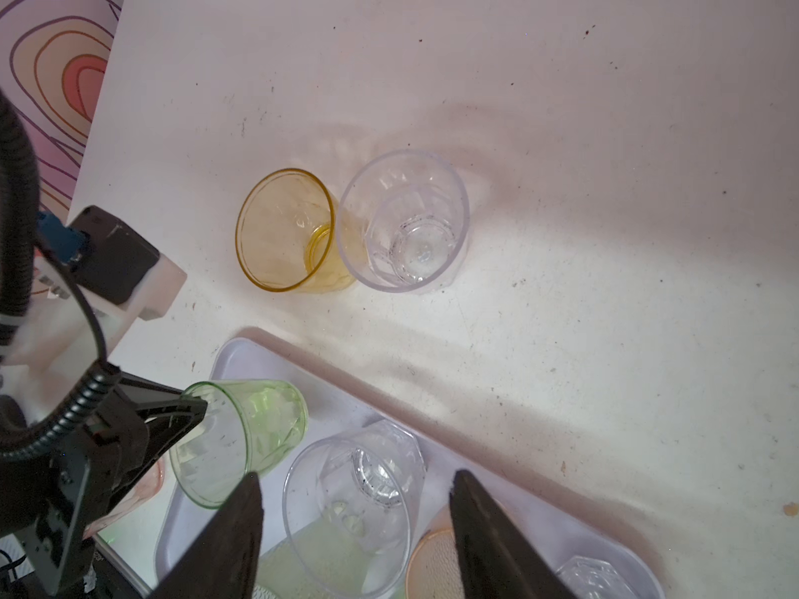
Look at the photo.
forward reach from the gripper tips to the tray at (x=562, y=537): 8 cm.
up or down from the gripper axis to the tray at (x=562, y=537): Down.
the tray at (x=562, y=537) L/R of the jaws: Right.
